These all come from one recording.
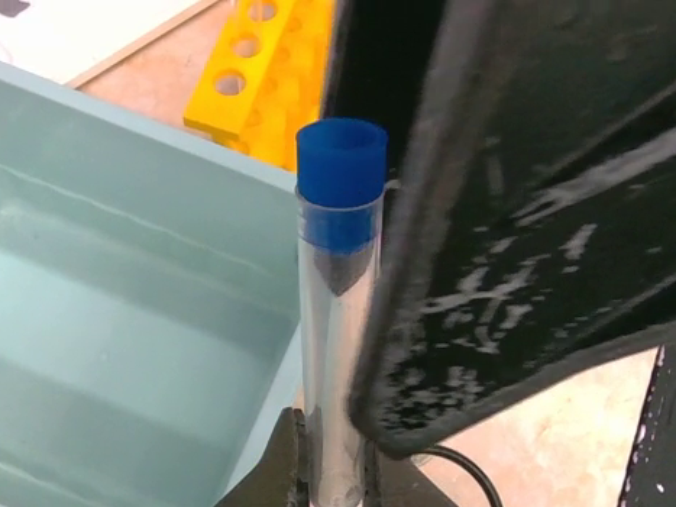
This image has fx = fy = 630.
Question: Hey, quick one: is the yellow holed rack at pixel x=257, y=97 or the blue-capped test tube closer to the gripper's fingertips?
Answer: The blue-capped test tube.

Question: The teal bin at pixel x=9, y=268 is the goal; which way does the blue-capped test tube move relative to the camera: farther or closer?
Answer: Farther.

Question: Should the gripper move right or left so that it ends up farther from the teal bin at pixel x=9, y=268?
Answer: Right.

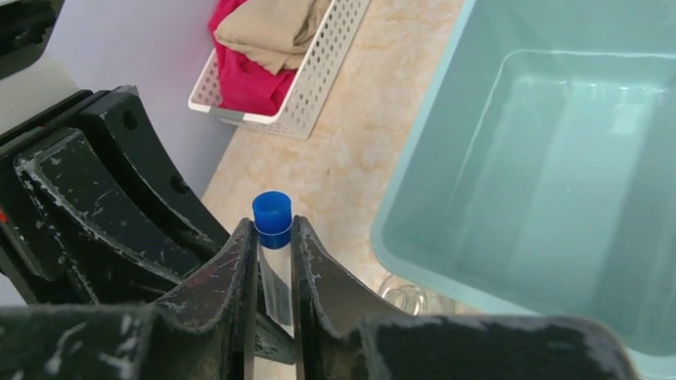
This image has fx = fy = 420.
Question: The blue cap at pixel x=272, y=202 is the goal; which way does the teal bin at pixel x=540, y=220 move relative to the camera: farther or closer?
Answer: Closer.

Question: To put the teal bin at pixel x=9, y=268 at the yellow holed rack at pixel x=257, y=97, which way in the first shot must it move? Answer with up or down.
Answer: Up.

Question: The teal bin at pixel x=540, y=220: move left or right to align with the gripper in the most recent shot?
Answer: Left.

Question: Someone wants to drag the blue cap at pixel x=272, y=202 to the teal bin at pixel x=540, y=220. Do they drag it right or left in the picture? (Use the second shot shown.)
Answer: Right.

